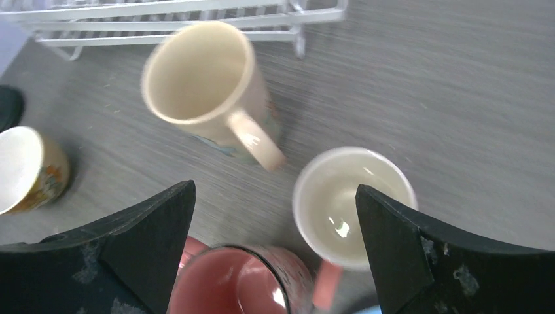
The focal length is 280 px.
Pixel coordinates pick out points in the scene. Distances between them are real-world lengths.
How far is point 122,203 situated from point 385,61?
37.2 cm

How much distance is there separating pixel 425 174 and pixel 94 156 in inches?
16.77

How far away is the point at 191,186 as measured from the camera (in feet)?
0.482

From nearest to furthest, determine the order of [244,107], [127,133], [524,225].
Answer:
[244,107] → [524,225] → [127,133]

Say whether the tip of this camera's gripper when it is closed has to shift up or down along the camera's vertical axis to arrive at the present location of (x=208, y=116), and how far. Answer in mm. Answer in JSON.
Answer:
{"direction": "up", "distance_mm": 47}

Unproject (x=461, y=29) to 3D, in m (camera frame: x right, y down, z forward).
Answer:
(0.209, -0.147, 0.320)

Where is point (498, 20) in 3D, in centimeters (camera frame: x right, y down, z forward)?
(24.5, -15.3, 31.2)

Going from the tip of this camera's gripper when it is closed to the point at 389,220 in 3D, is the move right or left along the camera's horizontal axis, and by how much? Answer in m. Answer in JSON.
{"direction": "right", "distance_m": 0.044}

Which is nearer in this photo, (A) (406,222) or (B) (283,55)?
(A) (406,222)

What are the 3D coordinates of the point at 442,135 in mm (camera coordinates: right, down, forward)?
(169, -23, 291)

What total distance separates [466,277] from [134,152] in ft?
1.315

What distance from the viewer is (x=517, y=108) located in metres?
0.281

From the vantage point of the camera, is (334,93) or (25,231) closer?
(334,93)

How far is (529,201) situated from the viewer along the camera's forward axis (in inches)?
10.05

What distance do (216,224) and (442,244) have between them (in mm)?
281

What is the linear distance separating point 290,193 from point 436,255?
241 millimetres

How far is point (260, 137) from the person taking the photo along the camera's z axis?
0.206 metres

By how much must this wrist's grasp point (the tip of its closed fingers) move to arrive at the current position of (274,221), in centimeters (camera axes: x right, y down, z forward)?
(-0.2, 5.2, 15.8)

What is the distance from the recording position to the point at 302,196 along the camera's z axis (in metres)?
0.208

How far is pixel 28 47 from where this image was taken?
514mm

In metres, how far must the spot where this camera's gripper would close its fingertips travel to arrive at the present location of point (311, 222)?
0.075

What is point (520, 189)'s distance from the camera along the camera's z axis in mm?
260

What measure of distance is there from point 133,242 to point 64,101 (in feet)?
1.581

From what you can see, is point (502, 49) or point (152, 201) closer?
point (152, 201)

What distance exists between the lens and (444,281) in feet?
0.232

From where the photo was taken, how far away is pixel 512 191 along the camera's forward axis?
26.1cm

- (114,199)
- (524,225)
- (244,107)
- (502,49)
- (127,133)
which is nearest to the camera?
(244,107)
